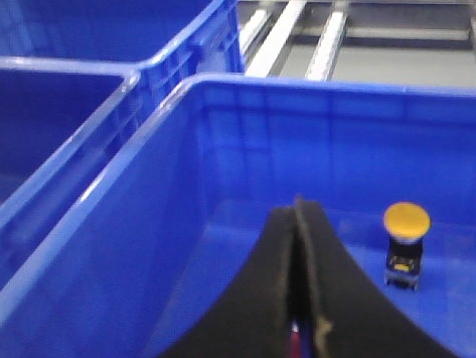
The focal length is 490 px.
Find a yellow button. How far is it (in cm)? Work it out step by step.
Pixel: (406, 219)
Edge pixels: (391, 205), (421, 236)
Size in pixels = sqrt((421 - 391)^2 + (236 - 205)^2) = 43 px
Physical size: about 3.6 cm
Distance = focal length * physical size / size in pixels = 490 * 3.6 / 43 = 41.0 cm
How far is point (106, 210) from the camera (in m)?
0.350
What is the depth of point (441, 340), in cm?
41.2
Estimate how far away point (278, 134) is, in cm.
50.0
